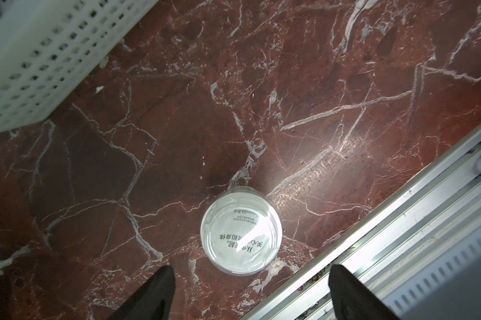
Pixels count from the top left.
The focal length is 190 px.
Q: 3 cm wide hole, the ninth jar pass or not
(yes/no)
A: No.
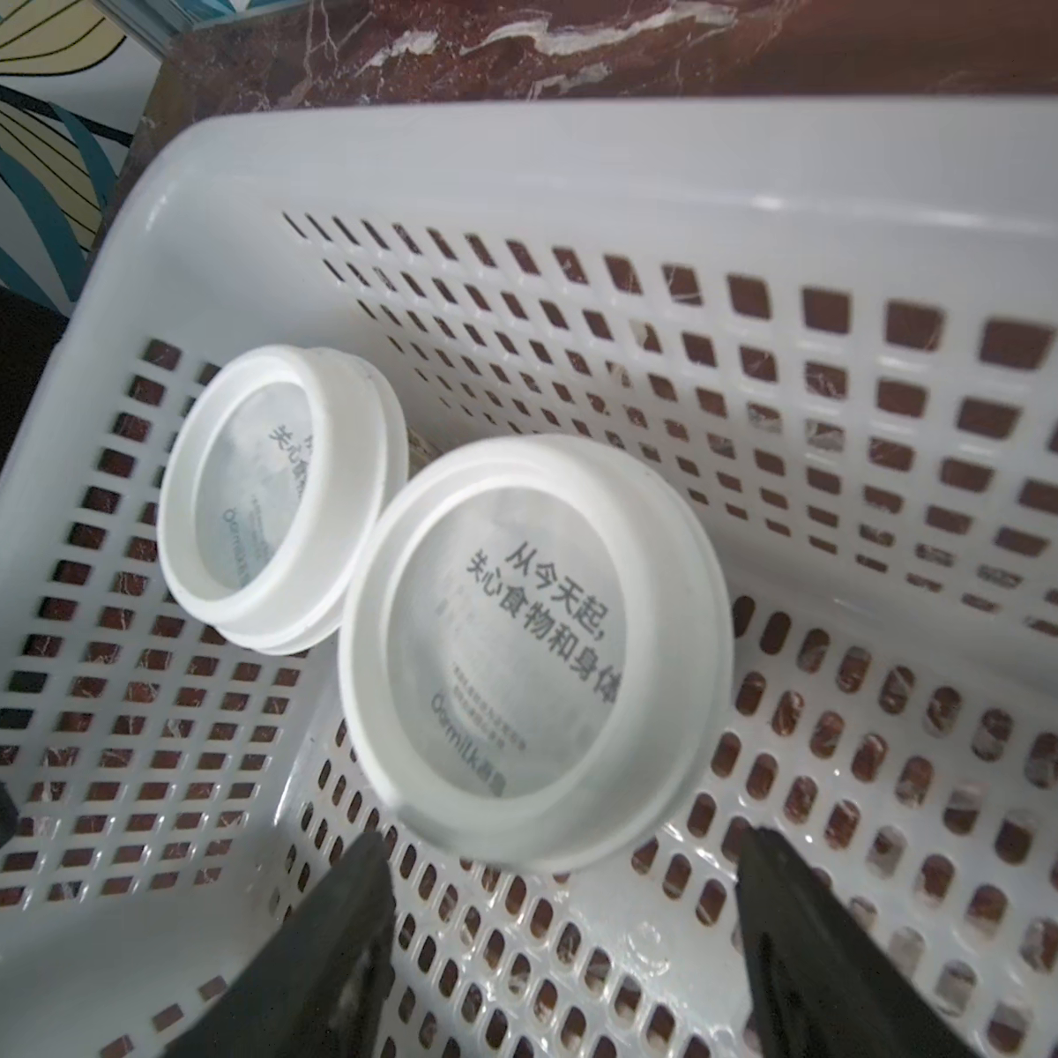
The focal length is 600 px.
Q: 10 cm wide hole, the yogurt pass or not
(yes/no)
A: Yes.
